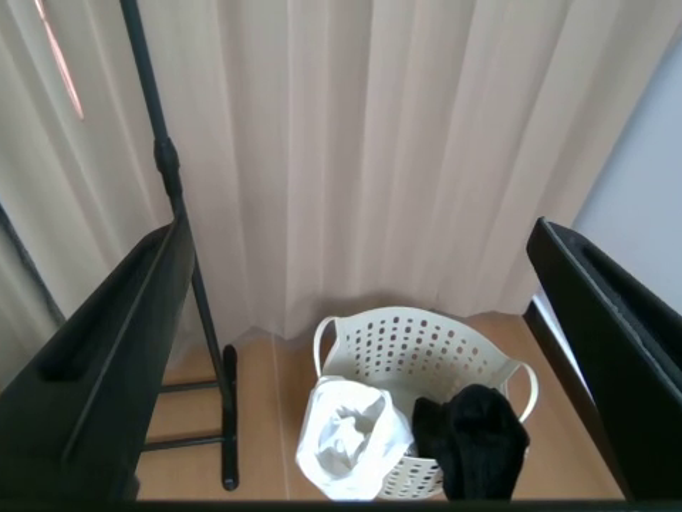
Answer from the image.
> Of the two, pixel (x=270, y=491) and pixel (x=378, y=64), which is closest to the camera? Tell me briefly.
Pixel (x=378, y=64), I think.
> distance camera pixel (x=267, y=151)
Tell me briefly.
Maybe 962 mm.
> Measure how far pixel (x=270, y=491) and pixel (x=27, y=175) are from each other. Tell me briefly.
That's roughly 897 mm.
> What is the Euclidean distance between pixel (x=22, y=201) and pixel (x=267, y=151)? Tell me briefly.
Best guess: 506 mm.
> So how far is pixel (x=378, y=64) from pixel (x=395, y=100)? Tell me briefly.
About 91 mm apart.
